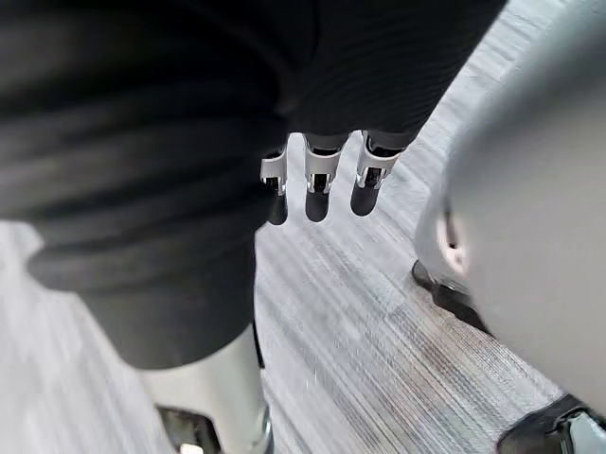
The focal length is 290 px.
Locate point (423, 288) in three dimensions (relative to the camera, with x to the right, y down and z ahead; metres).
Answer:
(0.224, 0.089, 0.499)

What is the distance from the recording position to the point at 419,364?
0.485 m

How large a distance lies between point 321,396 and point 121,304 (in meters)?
0.564

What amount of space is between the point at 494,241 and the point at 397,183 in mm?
499

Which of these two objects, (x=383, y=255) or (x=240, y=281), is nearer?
(x=240, y=281)

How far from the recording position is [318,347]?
21.49 inches

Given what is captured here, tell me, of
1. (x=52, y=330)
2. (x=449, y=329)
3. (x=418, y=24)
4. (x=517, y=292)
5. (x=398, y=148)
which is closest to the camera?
(x=418, y=24)

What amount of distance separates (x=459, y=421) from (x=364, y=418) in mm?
152

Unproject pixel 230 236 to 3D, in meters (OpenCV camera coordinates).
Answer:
(-0.013, 0.000, 0.057)

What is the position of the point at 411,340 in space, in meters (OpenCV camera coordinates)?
(0.200, 0.178, 0.493)

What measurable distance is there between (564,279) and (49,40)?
0.101m

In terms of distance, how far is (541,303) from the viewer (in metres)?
0.071

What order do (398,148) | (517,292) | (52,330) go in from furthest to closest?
(52,330), (398,148), (517,292)

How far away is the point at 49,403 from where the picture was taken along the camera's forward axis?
2.615ft

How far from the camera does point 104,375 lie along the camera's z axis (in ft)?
2.390

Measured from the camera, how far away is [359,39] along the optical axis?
53mm

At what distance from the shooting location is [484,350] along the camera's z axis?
456 millimetres

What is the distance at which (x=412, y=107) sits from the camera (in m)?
0.079

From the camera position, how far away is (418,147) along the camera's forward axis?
1.782ft

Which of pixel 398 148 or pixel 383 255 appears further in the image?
pixel 383 255

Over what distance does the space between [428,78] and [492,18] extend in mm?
17

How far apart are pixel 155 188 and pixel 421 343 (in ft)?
1.758

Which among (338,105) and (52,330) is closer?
(338,105)
